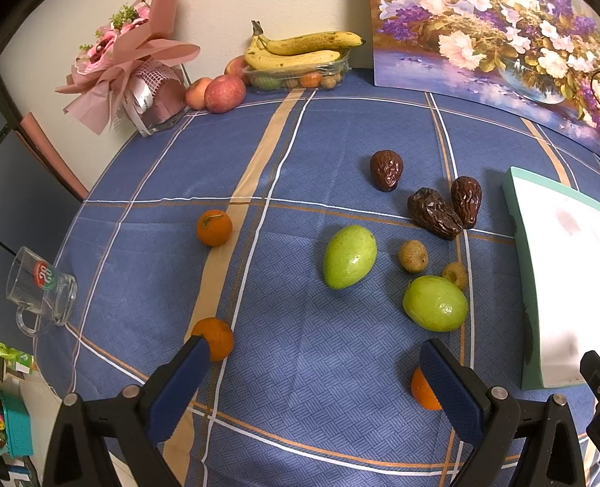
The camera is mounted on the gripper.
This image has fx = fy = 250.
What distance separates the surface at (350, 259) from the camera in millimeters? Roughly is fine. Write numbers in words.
One hundred seventy-nine millimetres.
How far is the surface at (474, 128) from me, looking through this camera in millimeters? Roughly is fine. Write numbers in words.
Two hundred seventy-four millimetres.
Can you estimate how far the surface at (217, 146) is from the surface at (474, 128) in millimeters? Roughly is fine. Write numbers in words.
Three hundred seventy-seven millimetres.
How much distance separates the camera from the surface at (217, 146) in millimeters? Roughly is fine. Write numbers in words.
Three hundred thirty-nine millimetres.
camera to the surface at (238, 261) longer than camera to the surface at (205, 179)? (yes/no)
No.
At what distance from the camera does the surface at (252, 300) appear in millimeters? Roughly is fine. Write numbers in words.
Two hundred eight millimetres.
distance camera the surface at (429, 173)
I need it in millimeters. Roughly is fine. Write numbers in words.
Two hundred forty-four millimetres.
